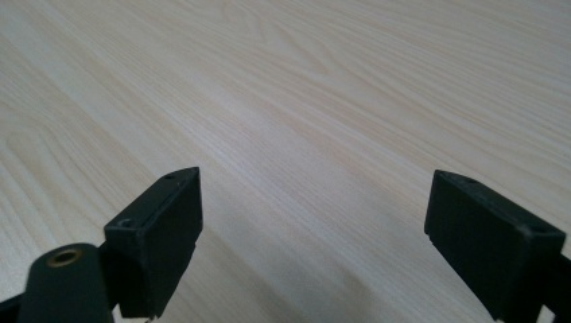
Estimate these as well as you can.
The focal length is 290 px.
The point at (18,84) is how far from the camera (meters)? 0.181 m.
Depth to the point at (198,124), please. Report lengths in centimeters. 17.2 cm.
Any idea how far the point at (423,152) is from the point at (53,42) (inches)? 10.3 in.
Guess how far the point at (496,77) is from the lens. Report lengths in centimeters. 21.7 cm.
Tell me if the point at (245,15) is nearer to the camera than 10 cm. No.
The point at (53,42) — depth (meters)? 0.206 m.
